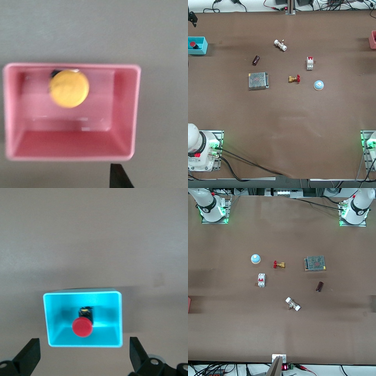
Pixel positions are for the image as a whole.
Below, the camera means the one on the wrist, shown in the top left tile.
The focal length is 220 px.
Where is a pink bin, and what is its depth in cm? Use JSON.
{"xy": [70, 153], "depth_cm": 25.9}
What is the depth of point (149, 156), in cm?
33.3
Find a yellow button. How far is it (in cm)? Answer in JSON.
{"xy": [70, 88], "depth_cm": 22.4}
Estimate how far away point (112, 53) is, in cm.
30.3
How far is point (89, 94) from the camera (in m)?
0.310
